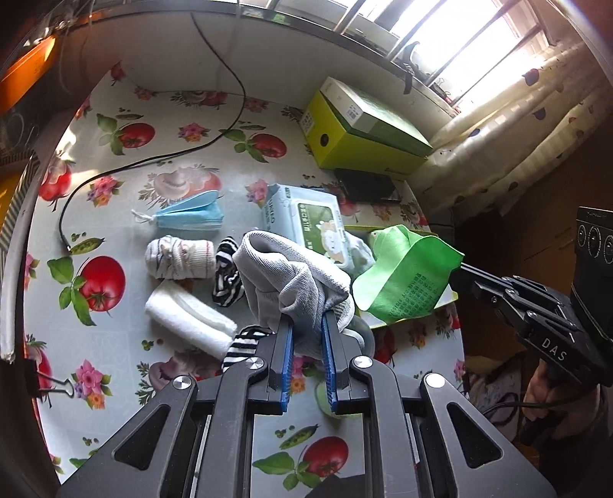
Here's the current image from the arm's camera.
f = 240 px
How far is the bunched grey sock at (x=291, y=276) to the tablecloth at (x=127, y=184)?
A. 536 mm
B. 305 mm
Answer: B
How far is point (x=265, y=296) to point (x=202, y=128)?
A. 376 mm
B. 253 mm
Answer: A
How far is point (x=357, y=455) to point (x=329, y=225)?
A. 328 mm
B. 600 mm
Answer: A
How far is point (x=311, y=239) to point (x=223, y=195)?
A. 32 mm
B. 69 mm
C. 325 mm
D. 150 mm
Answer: D
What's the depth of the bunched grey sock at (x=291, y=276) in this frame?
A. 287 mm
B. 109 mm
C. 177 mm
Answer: B
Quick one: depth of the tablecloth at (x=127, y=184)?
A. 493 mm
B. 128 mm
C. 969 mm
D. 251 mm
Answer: D
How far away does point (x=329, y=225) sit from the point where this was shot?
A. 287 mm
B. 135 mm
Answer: A
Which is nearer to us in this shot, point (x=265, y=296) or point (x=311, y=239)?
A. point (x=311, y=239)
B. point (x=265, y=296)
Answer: B
